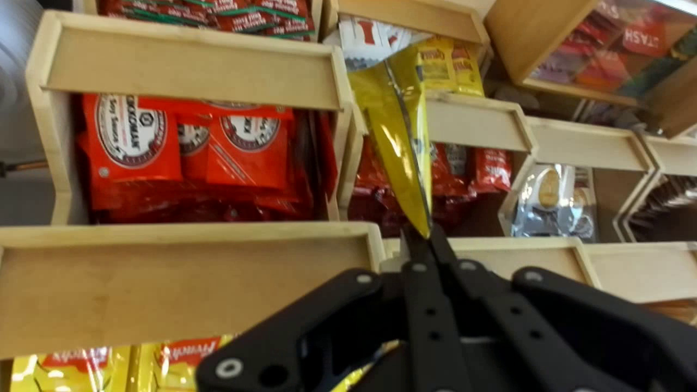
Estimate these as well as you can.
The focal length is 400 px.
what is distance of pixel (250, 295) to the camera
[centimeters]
17.9 centimeters
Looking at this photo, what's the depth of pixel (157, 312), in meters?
0.170 meters
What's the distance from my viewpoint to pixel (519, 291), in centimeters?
11.4 centimeters
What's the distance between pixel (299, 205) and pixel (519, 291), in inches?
6.5 inches
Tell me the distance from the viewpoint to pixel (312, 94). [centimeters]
23.9 centimeters
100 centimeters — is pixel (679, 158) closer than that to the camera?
yes
